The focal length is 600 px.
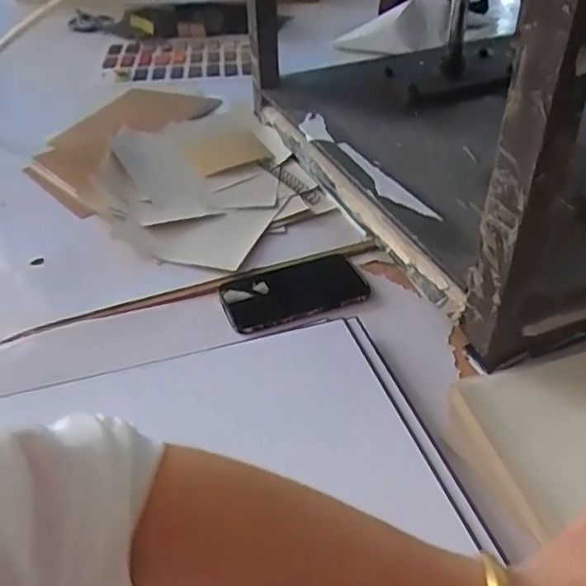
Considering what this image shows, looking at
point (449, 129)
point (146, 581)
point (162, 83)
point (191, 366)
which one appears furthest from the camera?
point (162, 83)

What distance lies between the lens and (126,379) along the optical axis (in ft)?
1.77

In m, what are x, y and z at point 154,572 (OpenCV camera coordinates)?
(-0.060, 0.120, 0.259)

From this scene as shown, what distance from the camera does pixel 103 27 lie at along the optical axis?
1265 mm

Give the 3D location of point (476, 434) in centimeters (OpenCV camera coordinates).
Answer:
(15.5, 12.0, 50.7)

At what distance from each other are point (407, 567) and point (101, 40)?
4.234 feet

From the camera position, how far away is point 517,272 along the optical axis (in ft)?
1.53

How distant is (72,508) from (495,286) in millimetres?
364

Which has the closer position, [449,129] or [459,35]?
[449,129]

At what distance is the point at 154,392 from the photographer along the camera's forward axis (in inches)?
21.84

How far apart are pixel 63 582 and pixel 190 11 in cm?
120.3

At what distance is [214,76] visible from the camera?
1.05 m

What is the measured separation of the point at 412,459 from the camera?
24.45 inches

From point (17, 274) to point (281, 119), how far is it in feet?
1.28

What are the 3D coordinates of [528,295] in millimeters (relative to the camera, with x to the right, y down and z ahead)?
(197, 2, 502)

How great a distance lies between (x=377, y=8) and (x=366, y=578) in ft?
3.80

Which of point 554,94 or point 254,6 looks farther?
point 254,6

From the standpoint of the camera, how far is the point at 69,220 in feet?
2.49

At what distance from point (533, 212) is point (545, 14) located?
0.440ft

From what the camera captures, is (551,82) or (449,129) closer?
(551,82)

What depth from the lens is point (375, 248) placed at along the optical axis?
675mm

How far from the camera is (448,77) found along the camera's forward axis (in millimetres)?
838

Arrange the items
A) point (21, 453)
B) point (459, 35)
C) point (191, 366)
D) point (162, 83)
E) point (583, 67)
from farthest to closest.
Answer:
point (162, 83) > point (459, 35) > point (191, 366) > point (583, 67) > point (21, 453)
